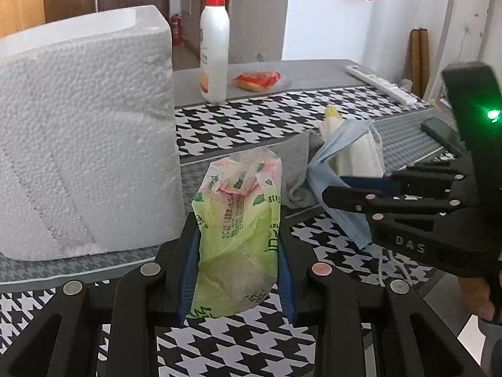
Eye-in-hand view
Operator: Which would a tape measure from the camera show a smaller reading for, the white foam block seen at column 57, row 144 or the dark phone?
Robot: the white foam block
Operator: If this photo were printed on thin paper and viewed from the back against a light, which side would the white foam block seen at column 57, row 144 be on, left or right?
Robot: right
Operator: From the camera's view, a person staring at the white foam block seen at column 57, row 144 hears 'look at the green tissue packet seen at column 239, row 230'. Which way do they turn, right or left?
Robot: right
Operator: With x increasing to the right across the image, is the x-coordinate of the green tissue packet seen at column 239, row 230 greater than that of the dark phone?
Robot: no
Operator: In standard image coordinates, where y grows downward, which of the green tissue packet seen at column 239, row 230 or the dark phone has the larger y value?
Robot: the green tissue packet
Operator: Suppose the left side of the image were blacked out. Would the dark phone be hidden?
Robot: no
